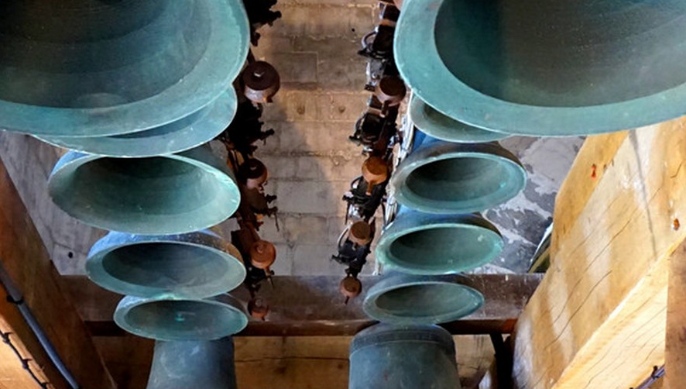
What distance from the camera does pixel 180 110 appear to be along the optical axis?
188 cm

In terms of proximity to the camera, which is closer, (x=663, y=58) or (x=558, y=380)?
(x=663, y=58)

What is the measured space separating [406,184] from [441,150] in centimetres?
22

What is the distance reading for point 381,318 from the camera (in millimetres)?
3836

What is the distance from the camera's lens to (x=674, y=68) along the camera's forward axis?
6.03 feet

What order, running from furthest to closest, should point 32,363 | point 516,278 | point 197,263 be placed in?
1. point 516,278
2. point 32,363
3. point 197,263

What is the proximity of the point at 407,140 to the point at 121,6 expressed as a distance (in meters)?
1.10

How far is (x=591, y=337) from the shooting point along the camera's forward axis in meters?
3.58

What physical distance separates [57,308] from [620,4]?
2.85m

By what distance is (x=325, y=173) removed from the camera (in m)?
6.11

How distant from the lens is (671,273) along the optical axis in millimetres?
2936

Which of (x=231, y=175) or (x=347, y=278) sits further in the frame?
(x=347, y=278)

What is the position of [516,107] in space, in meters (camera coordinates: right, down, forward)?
(0.30, -0.15, 1.88)

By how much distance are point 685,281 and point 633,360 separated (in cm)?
101

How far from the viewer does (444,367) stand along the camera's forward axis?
4.10 meters

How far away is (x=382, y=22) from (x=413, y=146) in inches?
16.3

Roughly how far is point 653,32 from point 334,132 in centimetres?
434

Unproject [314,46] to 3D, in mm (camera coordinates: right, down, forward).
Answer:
(-168, -875, 6288)

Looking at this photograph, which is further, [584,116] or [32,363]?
[32,363]

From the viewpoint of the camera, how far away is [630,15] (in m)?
1.94

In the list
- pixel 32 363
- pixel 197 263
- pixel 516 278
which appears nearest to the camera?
pixel 197 263

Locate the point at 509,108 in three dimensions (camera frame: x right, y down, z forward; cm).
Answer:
(29, -15, 188)

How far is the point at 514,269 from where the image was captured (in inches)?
245
